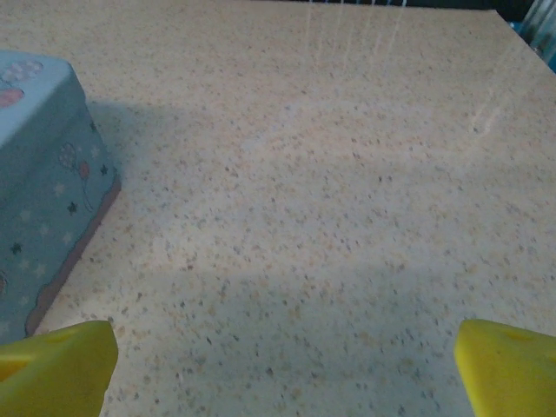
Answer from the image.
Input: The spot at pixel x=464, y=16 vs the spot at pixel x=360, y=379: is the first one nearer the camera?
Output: no
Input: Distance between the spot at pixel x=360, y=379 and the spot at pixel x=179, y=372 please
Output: about 7.9 centimetres
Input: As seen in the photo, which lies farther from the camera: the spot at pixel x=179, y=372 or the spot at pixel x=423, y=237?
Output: the spot at pixel x=423, y=237
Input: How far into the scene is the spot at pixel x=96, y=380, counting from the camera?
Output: about 8.6 centimetres
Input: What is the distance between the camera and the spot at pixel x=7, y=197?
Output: about 12.4 centimetres
